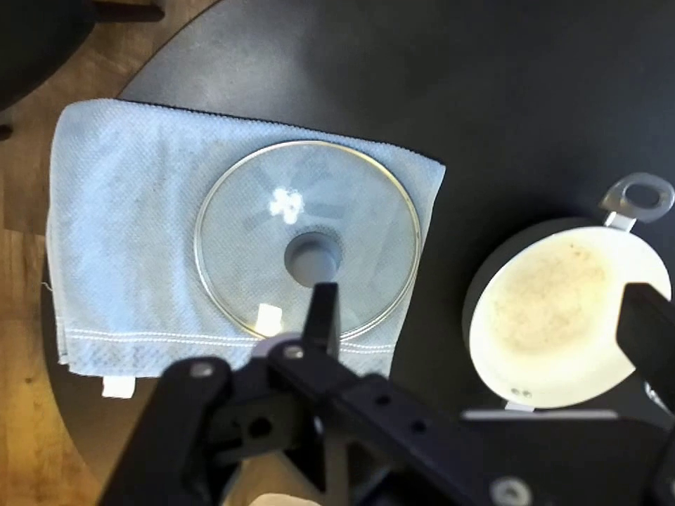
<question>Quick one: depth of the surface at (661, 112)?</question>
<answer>586 mm</answer>
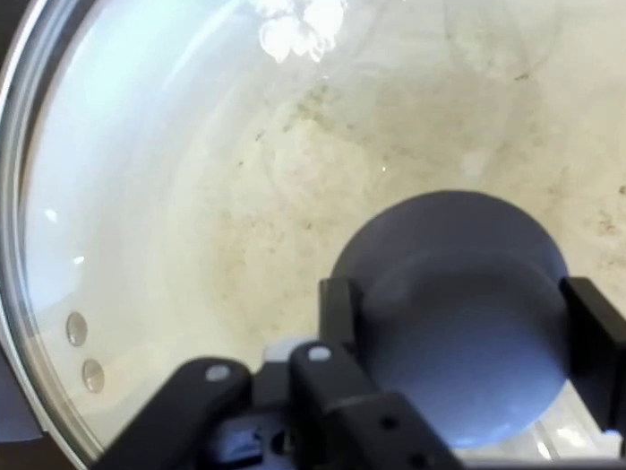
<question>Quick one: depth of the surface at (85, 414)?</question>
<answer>225 mm</answer>
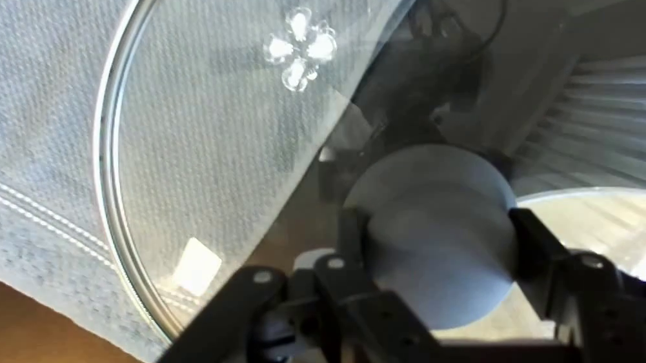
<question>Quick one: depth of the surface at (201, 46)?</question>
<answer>282 mm</answer>
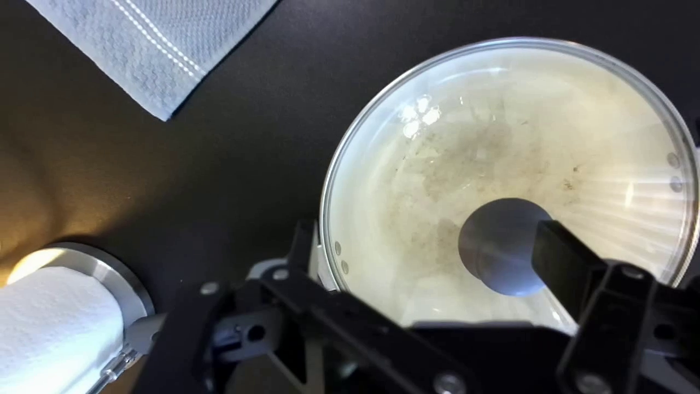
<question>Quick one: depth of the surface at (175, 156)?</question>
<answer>383 mm</answer>
